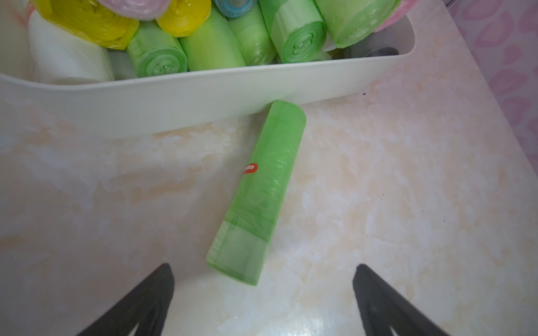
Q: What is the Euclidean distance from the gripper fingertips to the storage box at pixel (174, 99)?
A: 11.5 cm
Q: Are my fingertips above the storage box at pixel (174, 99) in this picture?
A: no
